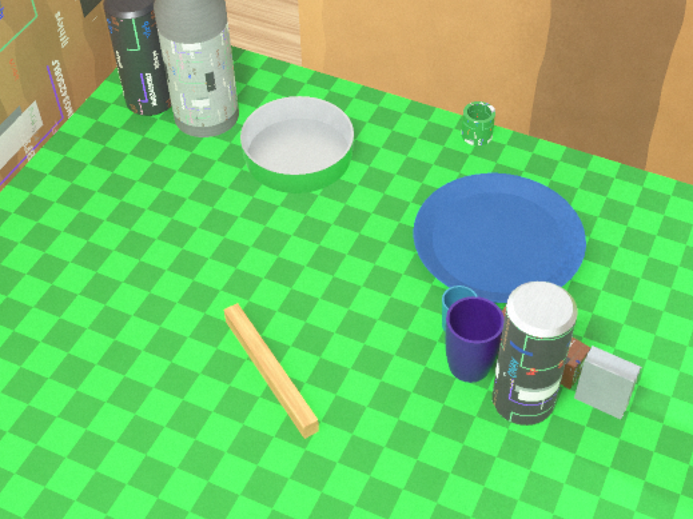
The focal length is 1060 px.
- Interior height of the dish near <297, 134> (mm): 27 millimeters
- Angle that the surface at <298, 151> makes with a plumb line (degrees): 90 degrees
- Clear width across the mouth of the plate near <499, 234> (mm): 159 millimeters
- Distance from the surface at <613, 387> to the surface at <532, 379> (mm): 81 millimeters
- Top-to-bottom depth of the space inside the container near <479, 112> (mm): 28 millimeters
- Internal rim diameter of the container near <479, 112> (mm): 25 millimeters
